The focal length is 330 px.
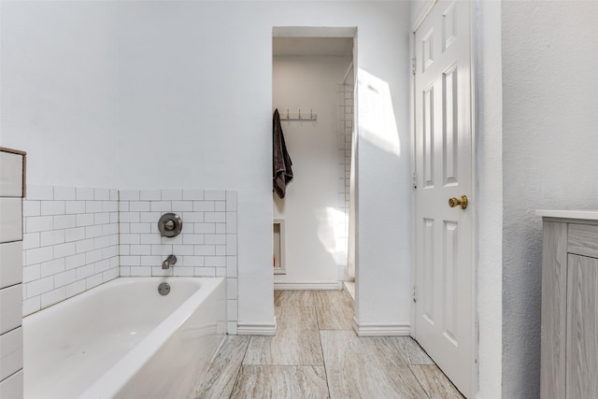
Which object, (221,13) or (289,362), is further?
(221,13)

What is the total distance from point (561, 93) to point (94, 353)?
2442mm

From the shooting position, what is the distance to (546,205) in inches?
49.7

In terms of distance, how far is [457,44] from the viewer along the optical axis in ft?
5.10

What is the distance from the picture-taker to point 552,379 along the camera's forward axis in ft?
3.61

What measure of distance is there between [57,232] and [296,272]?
2.11 meters

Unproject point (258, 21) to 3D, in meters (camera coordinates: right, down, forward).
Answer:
(-0.27, -1.19, 2.21)

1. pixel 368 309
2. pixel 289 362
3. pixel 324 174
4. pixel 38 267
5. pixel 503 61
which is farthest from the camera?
pixel 324 174

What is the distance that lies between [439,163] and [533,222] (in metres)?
0.60

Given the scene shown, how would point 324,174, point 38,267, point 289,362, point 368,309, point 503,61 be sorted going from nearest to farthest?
point 503,61 < point 38,267 < point 289,362 < point 368,309 < point 324,174

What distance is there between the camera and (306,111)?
3.35m

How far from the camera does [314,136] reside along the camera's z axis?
3.34 metres

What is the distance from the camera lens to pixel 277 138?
3148 mm

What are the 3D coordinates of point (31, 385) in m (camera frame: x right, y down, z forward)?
(-1.09, 0.76, 1.34)

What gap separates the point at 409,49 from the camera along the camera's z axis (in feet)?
7.18

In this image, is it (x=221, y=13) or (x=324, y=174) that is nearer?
(x=221, y=13)

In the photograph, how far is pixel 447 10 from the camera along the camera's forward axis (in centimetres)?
168

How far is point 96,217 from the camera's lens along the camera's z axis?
1.99m

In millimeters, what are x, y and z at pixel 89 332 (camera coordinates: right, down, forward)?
(-1125, 711, 1774)

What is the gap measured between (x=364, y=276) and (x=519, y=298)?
1.03 meters

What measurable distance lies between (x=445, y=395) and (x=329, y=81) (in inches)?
111

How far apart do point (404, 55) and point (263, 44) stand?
94cm
